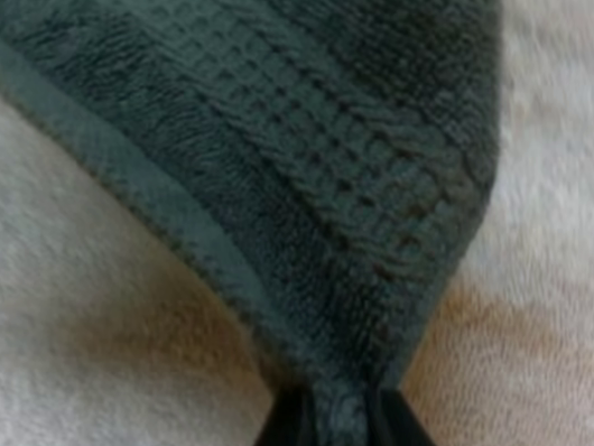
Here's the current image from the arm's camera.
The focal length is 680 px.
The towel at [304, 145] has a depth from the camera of 0.15 m.
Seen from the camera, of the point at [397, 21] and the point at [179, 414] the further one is the point at [179, 414].
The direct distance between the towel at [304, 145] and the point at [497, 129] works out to 0.06 m.
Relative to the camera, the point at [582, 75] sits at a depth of 0.23 m.
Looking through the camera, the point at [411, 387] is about 0.23 m away.
